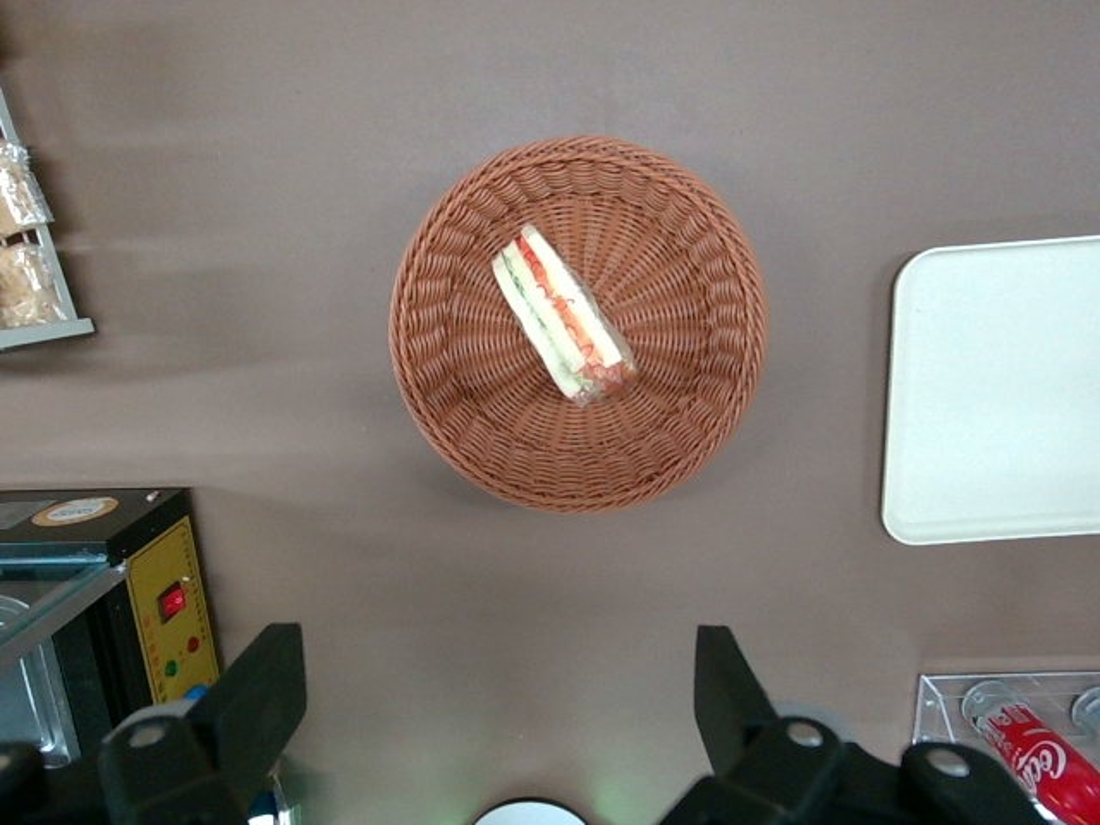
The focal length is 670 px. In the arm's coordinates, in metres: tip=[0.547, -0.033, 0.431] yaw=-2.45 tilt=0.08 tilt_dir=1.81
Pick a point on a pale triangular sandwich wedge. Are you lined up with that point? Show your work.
Pale triangular sandwich wedge: pixel (562, 320)
Spot straight below the gripper: (554, 366)
Gap right in the image: about 0.010 m
Gap up in the image: about 0.049 m
Image right, in the arm's axes = (cos(yaw), sin(yaw)) = (cos(-2.45), sin(-2.45)) = (-0.770, -0.638)
Image up, in the arm's axes = (-sin(yaw), cos(yaw)) = (0.638, -0.770)
Move = gap right * image right + gap up * image up = 0.010 * (-0.770, -0.638) + 0.049 * (0.638, -0.770) = (0.024, -0.044) m
Goal = tip + move = (0.547, -0.033) + (0.024, -0.044) = (0.571, -0.077) m
Distance to move = sqrt(0.024^2 + (-0.044)^2) = 0.050 m
Lined up (within 0.02 m)? 0.050 >= 0.02, so no
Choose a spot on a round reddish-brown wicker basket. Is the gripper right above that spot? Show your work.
Round reddish-brown wicker basket: pixel (452, 258)
Spot straight below the gripper: (554, 366)
Gap right in the image: about -0.080 m
Gap up in the image: about 0.093 m
Image right, in the arm's axes = (cos(yaw), sin(yaw)) = (cos(-2.45), sin(-2.45)) = (-0.770, -0.638)
Image up, in the arm's axes = (-sin(yaw), cos(yaw)) = (0.638, -0.770)
Move = gap right * image right + gap up * image up = -0.080 * (-0.770, -0.638) + 0.093 * (0.638, -0.770) = (0.121, -0.021) m
Goal = tip + move = (0.547, -0.033) + (0.121, -0.021) = (0.668, -0.054) m
Distance to move = sqrt(0.121^2 + (-0.021)^2) = 0.123 m
Lined up (within 0.02 m)? 0.123 >= 0.02, so no
